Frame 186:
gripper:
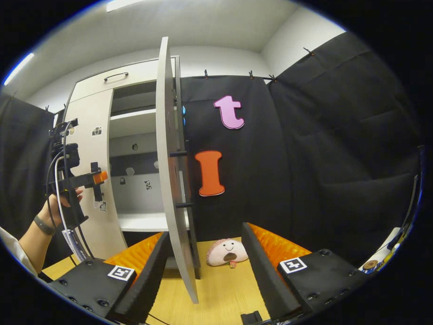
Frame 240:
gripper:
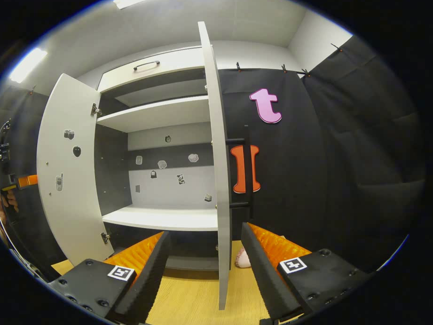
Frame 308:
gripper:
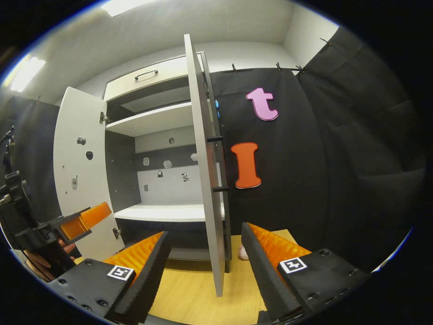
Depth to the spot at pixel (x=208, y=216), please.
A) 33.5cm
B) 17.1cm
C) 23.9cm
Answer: C)
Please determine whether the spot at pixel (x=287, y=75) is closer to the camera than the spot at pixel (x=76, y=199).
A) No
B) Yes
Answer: A)
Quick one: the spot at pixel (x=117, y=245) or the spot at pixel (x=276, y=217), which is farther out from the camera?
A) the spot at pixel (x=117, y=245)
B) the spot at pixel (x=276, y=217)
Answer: B)
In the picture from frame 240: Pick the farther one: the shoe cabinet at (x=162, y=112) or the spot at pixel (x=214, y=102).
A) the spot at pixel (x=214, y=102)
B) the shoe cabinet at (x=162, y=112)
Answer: B)
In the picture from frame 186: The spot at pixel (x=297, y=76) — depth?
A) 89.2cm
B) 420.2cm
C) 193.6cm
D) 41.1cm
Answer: A)
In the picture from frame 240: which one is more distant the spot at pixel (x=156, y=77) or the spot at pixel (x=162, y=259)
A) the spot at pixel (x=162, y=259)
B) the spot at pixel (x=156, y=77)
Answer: B)
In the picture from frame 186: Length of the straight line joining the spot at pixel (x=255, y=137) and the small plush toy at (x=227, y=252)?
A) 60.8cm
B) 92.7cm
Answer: B)
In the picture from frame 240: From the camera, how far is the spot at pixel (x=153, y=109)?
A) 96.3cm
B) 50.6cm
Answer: B)
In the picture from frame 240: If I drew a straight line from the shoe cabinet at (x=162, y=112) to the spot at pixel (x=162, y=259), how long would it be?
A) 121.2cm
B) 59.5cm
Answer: B)
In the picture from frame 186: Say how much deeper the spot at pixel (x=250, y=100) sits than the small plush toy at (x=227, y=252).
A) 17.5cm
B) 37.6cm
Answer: B)
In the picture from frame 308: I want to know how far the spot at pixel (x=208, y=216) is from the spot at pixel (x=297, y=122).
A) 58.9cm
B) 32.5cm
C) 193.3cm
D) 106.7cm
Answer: D)
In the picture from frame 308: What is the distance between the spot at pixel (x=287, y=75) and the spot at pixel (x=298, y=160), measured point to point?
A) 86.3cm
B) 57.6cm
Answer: A)
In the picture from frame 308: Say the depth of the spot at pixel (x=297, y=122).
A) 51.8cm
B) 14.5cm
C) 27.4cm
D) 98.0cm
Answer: D)
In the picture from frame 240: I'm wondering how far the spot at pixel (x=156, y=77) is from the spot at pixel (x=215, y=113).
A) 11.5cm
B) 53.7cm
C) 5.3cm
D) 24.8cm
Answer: B)
